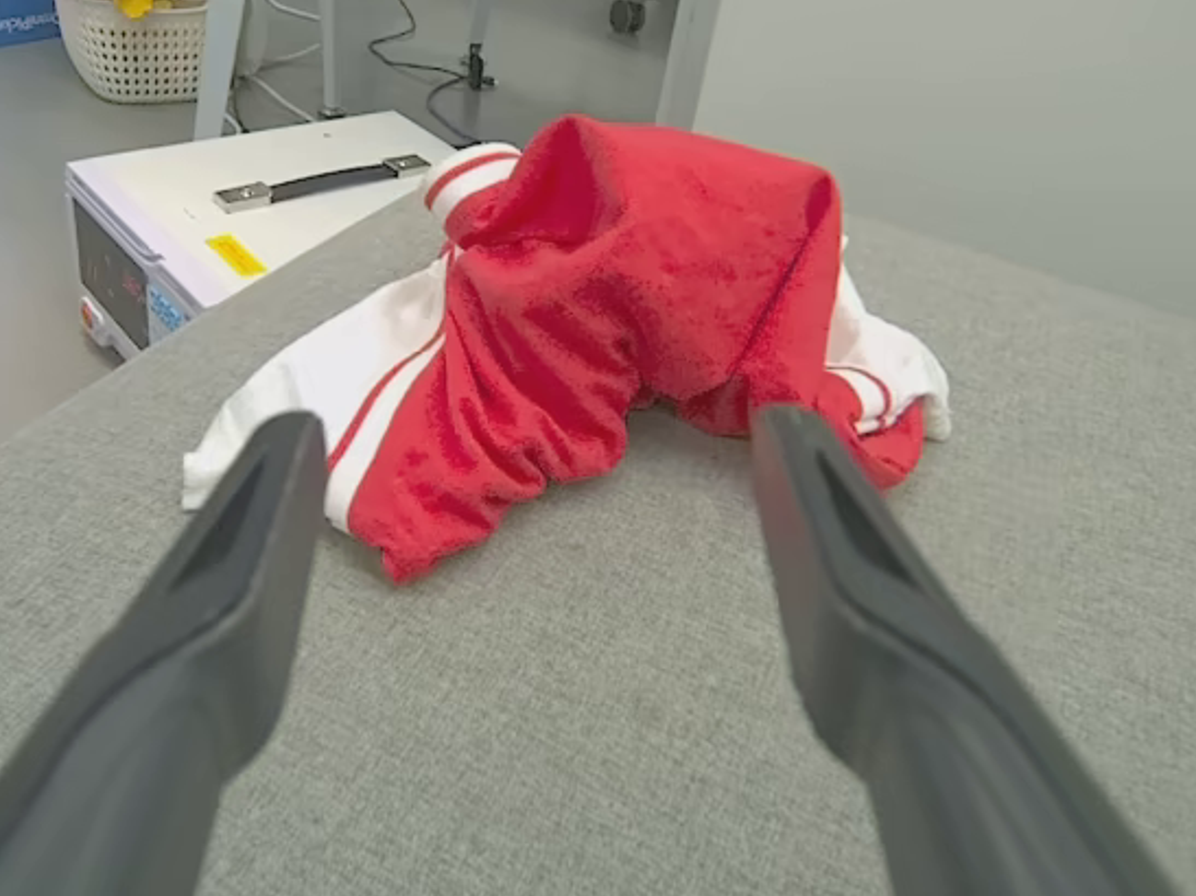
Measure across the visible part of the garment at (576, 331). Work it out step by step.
Real size ≈ 17.0 cm
Opposite edges: (228, 401), (846, 277)
Apparent size = sqrt((846 - 228)^2 + (401 - 277)^2) = 630 px
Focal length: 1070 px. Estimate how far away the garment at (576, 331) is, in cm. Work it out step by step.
Distance = focal length * real size / apparent size = 1070 * 17.0 / 630 = 28.9 cm
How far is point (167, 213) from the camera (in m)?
0.764
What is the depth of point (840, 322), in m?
0.326
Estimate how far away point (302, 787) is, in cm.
21.8
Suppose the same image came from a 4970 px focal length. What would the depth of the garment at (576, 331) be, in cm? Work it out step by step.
Distance = focal length * real size / apparent size = 4970 * 17.0 / 630 = 134.1 cm
